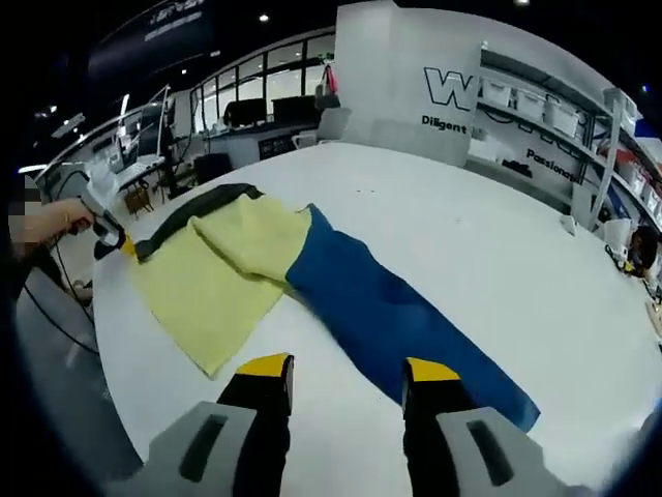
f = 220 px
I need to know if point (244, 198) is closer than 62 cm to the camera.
Yes.

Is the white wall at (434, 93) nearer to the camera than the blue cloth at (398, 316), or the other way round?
The blue cloth.

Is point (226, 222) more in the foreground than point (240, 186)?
Yes.

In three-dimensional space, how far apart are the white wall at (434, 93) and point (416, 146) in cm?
162.7 cm.

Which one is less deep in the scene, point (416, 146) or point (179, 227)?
Point (179, 227).

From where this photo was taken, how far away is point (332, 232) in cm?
32.0 cm.

